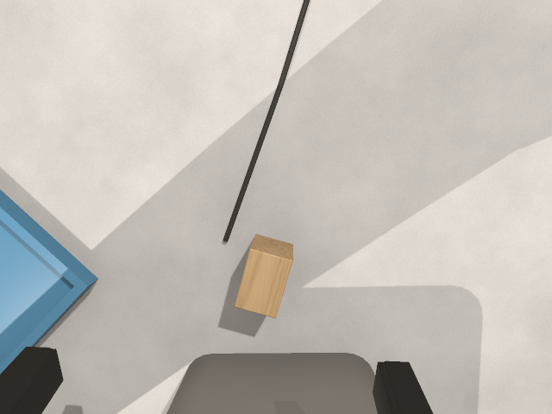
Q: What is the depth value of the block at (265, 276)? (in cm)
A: Its depth is about 19.7 cm.
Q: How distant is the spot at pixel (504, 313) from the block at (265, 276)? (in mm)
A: Around 140 mm, point to point.
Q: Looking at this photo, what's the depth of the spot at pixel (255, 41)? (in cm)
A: 20.8 cm or so.
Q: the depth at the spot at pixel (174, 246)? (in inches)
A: 9.0 in, roughly.
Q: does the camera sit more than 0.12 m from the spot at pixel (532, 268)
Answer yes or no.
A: yes
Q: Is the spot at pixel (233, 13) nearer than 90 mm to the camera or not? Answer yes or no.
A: no
